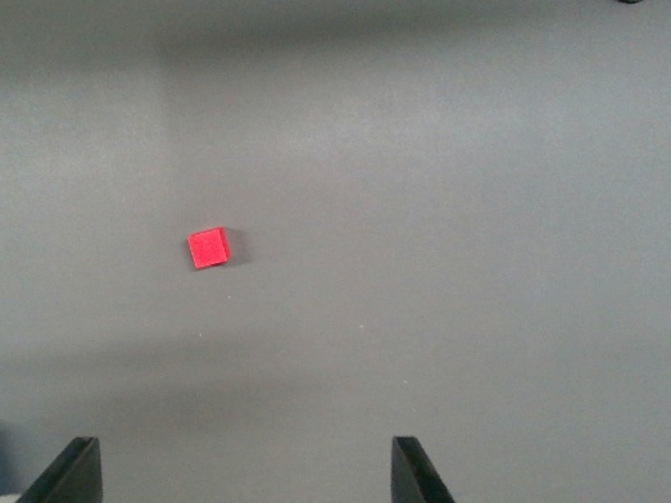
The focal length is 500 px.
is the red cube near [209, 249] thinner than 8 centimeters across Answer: Yes.
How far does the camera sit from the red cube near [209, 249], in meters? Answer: 0.551 meters.
